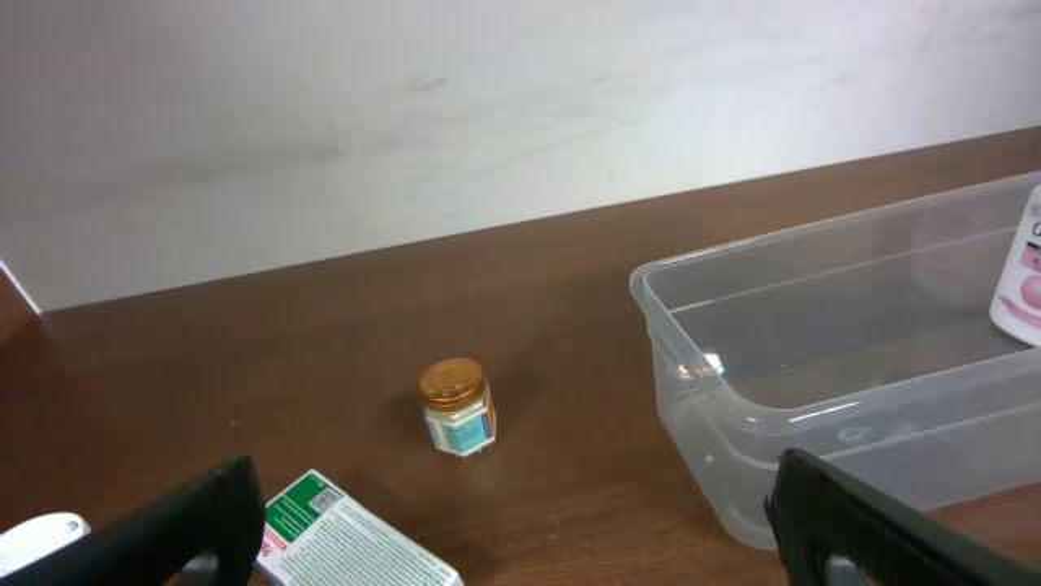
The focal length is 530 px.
What depth would a depth sensor at the camera report for the container at (833, 350)?
A: 357 millimetres
B: 174 millimetres
A
is the bottle at (452, 384) thinner than 30 millimetres across
A: No
B: Yes
A
how big is the bottle at (452, 384) lengthwise
A: 37 millimetres
B: 60 millimetres
C: 15 millimetres
D: 23 millimetres
B
